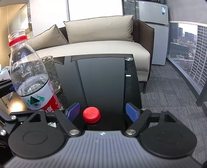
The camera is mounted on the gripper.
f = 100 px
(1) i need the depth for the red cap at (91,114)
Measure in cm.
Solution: 18.5
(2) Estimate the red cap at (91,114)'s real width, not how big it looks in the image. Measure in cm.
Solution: 3.6
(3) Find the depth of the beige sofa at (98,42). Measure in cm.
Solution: 94.6
